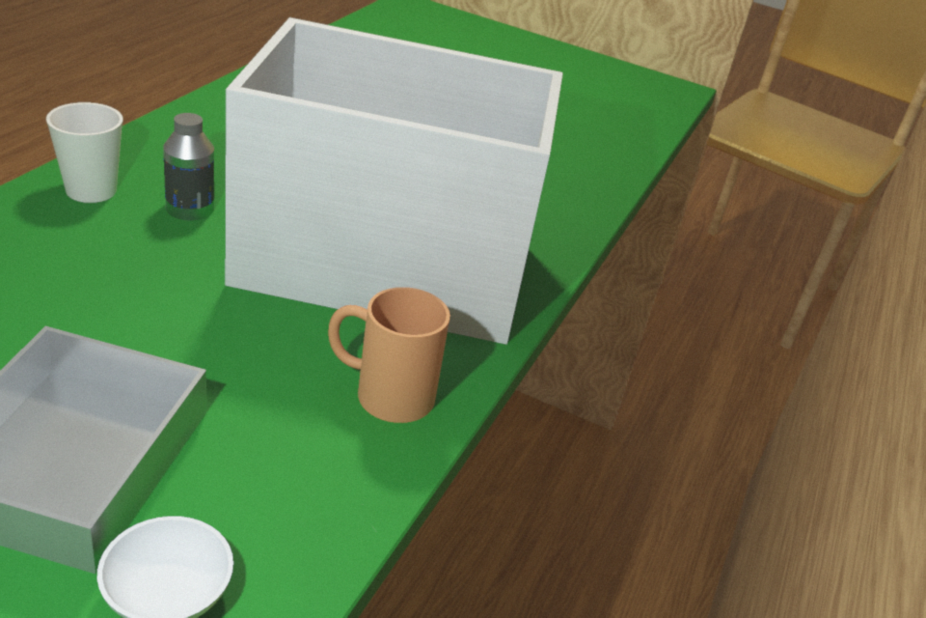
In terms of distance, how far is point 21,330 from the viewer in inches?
35.51

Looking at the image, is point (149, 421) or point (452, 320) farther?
point (452, 320)

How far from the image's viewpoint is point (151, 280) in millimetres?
993

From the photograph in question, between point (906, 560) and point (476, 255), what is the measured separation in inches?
18.83

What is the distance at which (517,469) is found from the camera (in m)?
1.987

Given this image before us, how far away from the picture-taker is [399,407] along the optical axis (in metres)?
0.868

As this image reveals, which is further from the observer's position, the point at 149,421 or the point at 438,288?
the point at 438,288

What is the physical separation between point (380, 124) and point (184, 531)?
1.283 feet

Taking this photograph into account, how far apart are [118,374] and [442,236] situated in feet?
1.058

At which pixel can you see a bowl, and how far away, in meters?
[165, 569], 0.711 meters

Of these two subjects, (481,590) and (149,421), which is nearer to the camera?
(149,421)

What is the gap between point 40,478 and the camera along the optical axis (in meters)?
0.762

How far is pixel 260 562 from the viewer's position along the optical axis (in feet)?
2.405

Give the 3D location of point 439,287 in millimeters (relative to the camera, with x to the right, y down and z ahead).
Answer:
(-24, -22, 968)

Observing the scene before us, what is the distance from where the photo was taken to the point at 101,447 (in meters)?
0.797

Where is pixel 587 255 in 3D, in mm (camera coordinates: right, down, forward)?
(151, -65, 1160)

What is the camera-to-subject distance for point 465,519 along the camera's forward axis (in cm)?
186.0

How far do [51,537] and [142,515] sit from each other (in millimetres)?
76

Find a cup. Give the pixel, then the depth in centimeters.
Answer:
[89, 152], 104.6 centimeters
